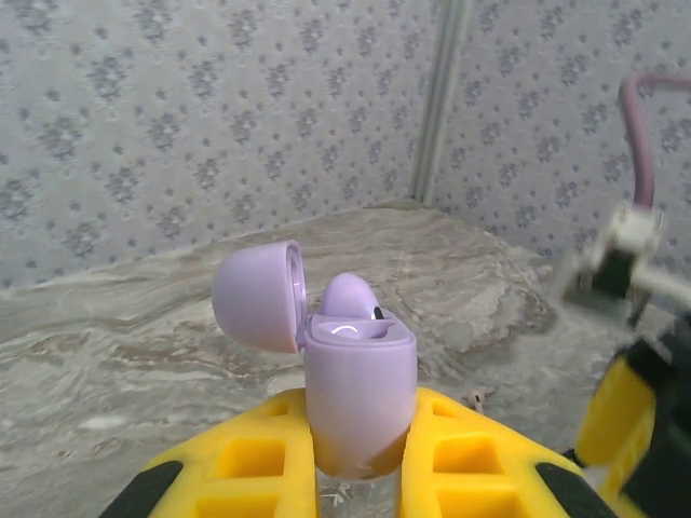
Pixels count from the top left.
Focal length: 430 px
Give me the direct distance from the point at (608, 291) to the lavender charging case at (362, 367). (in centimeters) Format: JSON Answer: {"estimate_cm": 16.6}
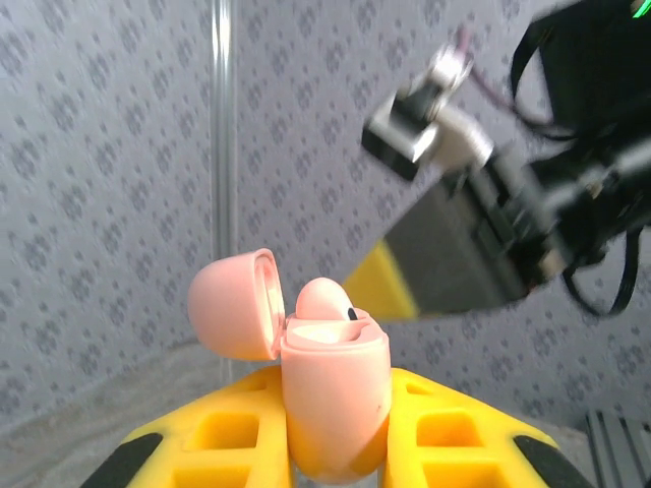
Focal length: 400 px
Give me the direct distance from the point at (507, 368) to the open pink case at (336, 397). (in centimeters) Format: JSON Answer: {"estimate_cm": 71.2}
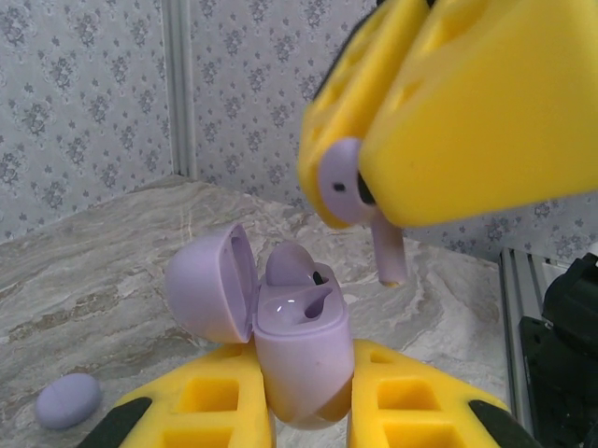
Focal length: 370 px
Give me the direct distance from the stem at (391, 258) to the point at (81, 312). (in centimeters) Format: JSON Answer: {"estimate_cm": 47.5}
